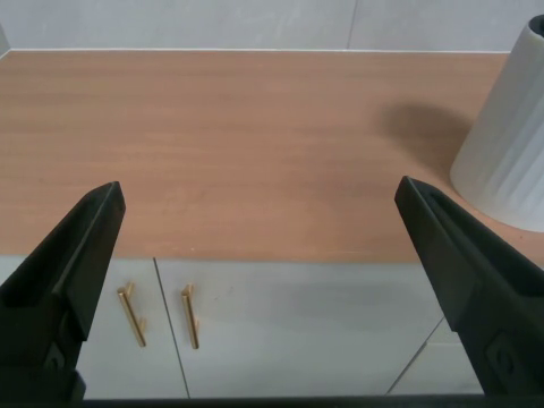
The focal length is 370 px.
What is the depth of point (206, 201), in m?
0.43
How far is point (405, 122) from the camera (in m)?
0.56
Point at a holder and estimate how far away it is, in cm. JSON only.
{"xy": [542, 125], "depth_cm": 33.9}
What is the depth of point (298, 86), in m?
0.66
